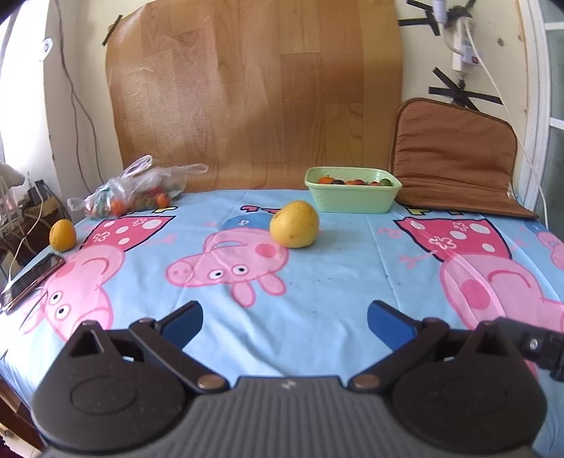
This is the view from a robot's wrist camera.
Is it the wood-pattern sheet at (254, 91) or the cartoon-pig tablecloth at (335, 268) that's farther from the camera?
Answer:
the wood-pattern sheet
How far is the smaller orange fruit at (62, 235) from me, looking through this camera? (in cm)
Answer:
approx. 36.0 centimetres
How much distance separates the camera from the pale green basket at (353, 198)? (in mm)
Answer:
approx. 425 millimetres
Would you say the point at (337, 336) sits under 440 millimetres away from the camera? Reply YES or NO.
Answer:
YES
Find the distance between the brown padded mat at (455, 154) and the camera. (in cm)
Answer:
approx. 51.5 centimetres
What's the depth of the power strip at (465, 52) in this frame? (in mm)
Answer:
approx. 348 millimetres
